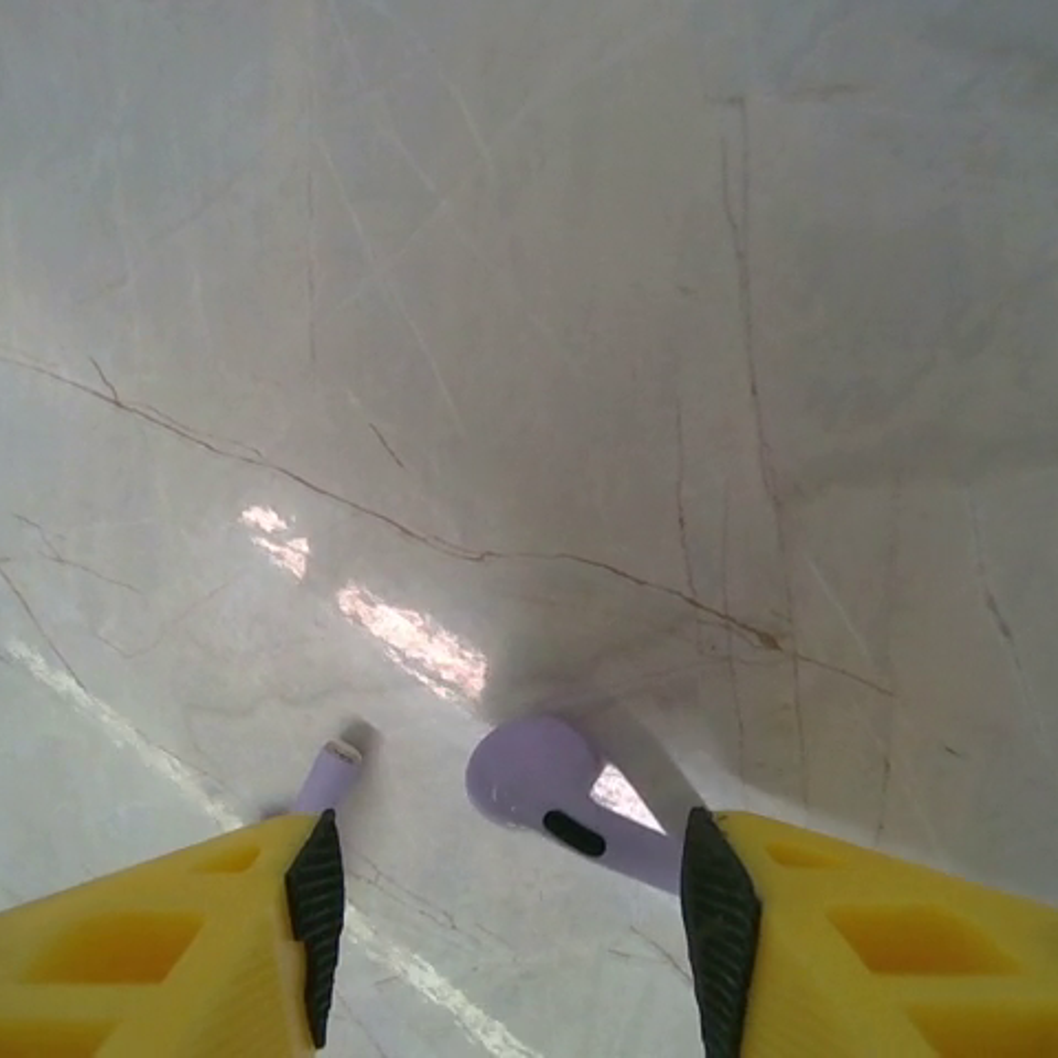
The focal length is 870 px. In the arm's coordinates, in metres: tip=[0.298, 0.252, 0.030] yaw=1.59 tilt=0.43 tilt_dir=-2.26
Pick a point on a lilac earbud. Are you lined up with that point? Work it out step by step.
Lilac earbud: pixel (547, 787)
Where the gripper would land: (562, 774)
Error right in the picture ~ -0.002 m
Error up in the picture ~ -0.002 m
Picture right, in the arm's axes = (cos(yaw), sin(yaw)) = (cos(1.59), sin(1.59)) = (-0.019, 1.000)
Picture up, in the arm's axes = (-sin(yaw), cos(yaw)) = (-1.000, -0.019)
Move = error right * picture right + error up * picture up = -0.002 * (-0.019, 1.000) + (-0.002) * (-1.000, -0.019) = (0.002, -0.002) m
Goal = tip + move = (0.298, 0.252) + (0.002, -0.002) = (0.300, 0.250) m
Distance to move = sqrt(0.002**2 + (-0.002)**2) = 0.003 m
Lined up (within 0.02 m)? 0.003 < 0.02, so yes
